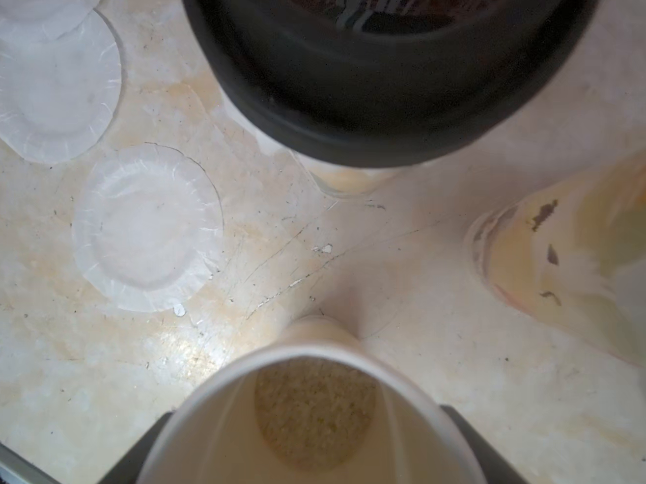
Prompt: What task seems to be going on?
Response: Handling a cup of grainy material

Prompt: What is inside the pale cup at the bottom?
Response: A beige, grainy substance

Prompt: Let's figure out how wide the thing @ column 148, row 229 is. I need it in mm.
Response: 119

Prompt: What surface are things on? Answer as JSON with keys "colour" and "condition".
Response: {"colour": "mottled cream", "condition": "scratched"}

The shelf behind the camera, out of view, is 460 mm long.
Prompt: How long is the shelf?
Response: 460 mm

